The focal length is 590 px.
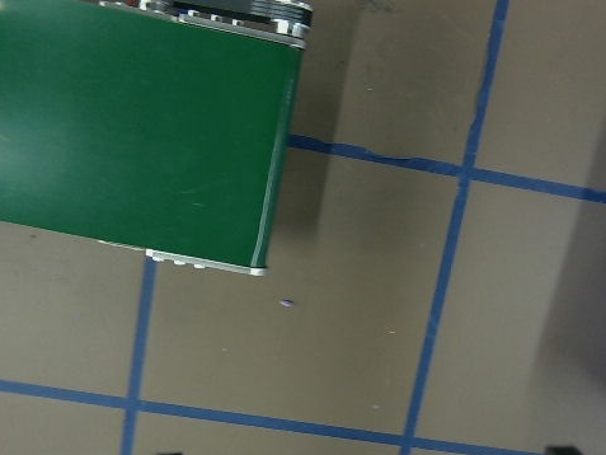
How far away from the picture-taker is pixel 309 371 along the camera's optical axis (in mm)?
494

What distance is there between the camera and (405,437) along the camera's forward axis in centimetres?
50.8

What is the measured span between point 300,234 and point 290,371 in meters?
0.118

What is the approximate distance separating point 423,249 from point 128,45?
26.9cm

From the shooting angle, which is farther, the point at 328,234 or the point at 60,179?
the point at 328,234

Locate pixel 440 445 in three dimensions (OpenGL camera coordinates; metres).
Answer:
(0.121, -0.192, -0.510)

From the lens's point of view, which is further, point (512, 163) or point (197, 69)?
point (512, 163)

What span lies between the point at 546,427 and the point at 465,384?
0.286ft

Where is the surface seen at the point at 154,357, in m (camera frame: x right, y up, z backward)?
(-0.123, -0.108, -0.487)

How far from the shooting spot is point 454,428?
50.8cm

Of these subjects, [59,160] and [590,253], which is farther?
[590,253]

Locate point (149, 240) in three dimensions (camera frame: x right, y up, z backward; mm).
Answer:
(-103, -9, -397)

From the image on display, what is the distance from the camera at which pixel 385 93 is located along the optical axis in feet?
1.505

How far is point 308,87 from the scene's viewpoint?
1.496ft

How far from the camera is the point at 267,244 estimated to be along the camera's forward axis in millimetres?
406

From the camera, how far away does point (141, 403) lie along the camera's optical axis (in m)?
0.493

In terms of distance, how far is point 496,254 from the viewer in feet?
1.585

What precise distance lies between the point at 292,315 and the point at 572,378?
0.251 metres

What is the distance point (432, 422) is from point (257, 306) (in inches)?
7.28

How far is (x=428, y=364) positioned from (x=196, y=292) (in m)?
0.205

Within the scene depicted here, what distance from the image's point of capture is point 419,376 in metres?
0.499
